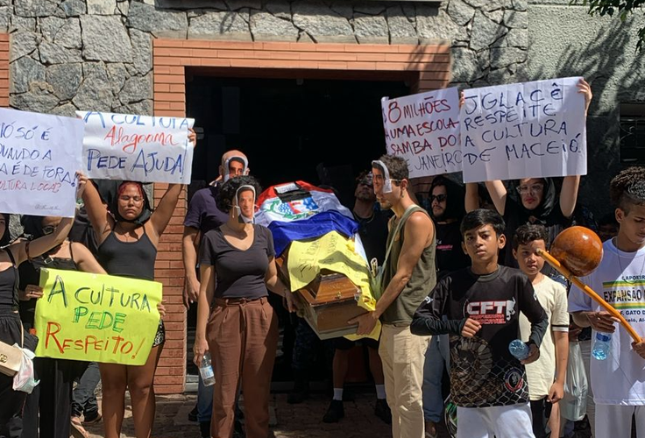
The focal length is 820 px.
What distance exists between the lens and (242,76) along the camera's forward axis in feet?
26.2

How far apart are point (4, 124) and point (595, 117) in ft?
18.4

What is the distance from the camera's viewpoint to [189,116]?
856cm

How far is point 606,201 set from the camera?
807 cm

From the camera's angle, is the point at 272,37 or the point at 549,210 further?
the point at 272,37

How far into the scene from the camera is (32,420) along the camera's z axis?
515cm

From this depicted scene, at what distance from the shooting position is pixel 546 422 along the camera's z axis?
501 centimetres

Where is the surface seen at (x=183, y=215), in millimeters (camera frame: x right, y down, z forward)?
(-1274, -36, 7555)

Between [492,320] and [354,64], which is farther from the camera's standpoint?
[354,64]

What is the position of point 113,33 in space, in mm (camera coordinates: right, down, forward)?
(-1908, -1692, 7516)

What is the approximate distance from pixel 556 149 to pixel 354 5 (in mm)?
2995

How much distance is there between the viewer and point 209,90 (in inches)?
364

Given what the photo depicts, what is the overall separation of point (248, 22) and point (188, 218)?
2.33 metres

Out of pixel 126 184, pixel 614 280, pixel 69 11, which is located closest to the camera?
pixel 614 280

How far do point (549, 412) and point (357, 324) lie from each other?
1.35 metres

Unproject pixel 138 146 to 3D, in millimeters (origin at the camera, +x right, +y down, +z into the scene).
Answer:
(-1261, -497, 5656)

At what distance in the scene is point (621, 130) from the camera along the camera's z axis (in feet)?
27.4

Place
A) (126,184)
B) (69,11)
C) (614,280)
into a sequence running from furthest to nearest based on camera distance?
(69,11) > (126,184) > (614,280)

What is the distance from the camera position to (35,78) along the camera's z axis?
24.5ft

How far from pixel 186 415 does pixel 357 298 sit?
2.24m

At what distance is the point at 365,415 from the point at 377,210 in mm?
1750

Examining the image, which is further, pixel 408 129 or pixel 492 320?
pixel 408 129

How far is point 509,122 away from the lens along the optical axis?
18.8 feet
